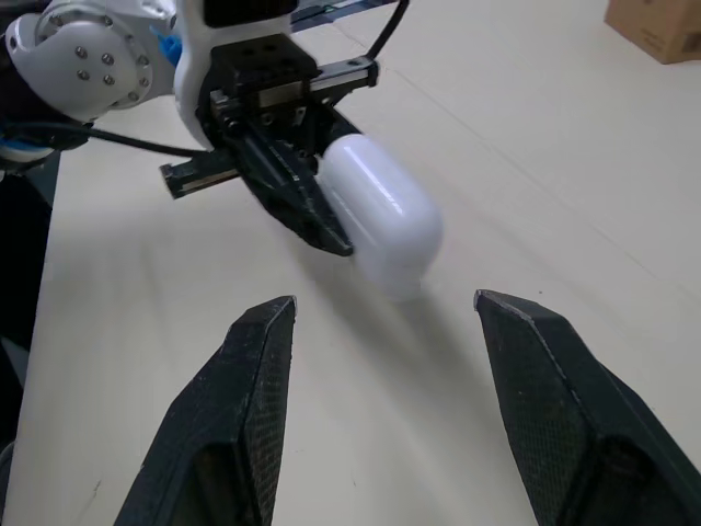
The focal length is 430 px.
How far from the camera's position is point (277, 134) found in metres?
0.194

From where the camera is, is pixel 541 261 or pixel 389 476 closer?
pixel 389 476

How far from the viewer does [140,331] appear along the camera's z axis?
29.4cm

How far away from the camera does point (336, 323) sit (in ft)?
0.908

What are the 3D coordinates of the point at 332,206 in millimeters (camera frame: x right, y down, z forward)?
(-6, -20, 148)

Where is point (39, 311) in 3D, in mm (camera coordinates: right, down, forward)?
(-235, 35, 323)

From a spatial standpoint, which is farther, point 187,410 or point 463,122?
point 463,122

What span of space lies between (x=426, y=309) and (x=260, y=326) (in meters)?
0.209

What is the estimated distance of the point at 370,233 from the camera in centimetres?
13.2

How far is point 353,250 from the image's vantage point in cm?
14.1

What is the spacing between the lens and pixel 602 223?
31.3 cm

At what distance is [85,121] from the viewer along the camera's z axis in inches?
9.48

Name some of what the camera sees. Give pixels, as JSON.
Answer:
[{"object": "case", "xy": [379, 214]}]

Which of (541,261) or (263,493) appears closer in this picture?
(263,493)

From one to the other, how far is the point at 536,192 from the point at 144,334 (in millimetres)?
313

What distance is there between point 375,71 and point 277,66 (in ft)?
0.178

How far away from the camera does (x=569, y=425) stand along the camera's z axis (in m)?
0.063

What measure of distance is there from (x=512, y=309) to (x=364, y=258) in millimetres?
61
